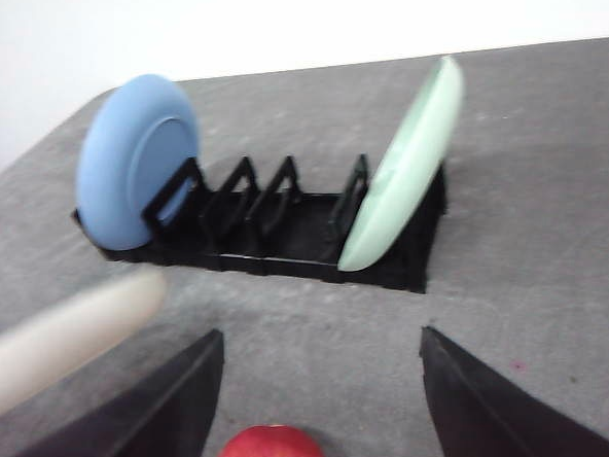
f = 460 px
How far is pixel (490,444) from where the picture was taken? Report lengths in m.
The range from the camera to pixel (490,444) is 0.082 m.
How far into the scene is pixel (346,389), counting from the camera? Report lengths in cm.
The z-distance from the camera to pixel (346,389) is 37.0 cm.
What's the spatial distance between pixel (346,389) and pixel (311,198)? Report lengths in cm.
Pixel (346,389) and pixel (311,198) sit about 23.4 cm from each other.
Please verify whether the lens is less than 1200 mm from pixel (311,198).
yes
